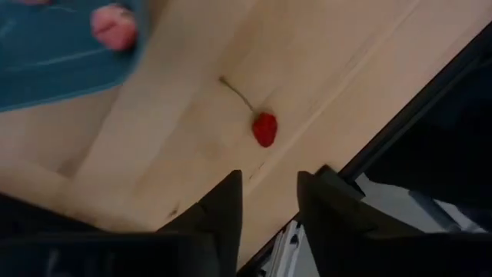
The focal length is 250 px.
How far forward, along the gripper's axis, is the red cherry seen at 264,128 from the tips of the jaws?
0.093 meters
